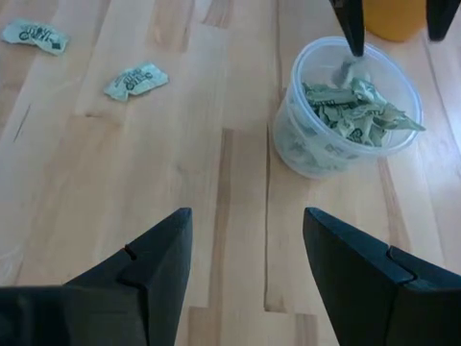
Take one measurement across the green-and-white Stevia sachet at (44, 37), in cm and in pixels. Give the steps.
Physical span ~ 5.6 cm
Edges: (6, 27), (66, 43)
Span in the image = sqrt((66 - 6)**2 + (43 - 27)**2) = 62 px
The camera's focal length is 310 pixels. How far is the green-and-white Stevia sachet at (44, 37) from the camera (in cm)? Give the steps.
Distance = focal length * physical span / span in the image = 310 * 5.6 / 62 = 28.0 cm
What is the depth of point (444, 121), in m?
0.36
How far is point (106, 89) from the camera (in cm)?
27.9
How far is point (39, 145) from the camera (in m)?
0.25
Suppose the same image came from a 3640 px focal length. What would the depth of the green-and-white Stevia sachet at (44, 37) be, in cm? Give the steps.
Distance = focal length * physical span / span in the image = 3640 * 5.6 / 62 = 328.8 cm
